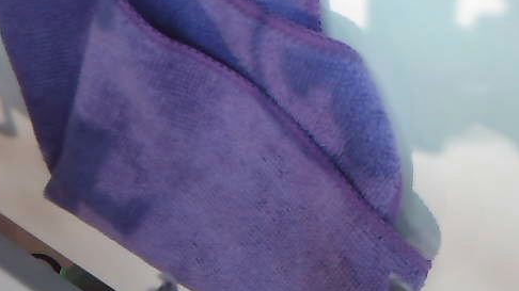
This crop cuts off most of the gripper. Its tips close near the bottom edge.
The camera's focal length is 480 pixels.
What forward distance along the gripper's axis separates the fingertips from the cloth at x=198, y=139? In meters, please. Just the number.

0.092

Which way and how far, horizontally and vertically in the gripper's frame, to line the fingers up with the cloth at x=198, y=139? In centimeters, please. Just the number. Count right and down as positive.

[-4.6, 3.4]

